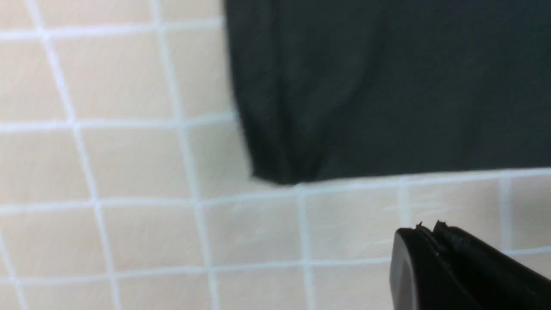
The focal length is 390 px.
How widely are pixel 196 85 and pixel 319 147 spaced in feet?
0.195

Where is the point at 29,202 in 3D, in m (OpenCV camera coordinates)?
(-0.116, 0.020, 0.183)

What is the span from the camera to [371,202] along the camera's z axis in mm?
184

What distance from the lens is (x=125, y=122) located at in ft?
0.558

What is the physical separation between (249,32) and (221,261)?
0.110m

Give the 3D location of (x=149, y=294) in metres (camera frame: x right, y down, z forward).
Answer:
(-0.065, 0.069, 0.200)

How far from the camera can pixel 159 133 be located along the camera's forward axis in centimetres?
17.2

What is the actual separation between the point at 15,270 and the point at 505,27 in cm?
25.3

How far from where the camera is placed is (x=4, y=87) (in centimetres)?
16.5

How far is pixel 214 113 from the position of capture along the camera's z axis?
169 millimetres

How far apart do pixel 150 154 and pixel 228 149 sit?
0.035 metres

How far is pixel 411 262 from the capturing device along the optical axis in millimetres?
96

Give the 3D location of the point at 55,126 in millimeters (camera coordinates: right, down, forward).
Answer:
(-97, -15, 171)

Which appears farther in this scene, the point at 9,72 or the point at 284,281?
the point at 284,281

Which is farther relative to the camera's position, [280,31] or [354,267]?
[354,267]

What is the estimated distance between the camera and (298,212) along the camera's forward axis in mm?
185

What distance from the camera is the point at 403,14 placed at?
15.9 centimetres

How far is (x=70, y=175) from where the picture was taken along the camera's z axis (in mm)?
178

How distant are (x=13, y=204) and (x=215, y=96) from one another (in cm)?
10.9

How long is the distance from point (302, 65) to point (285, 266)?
98 millimetres
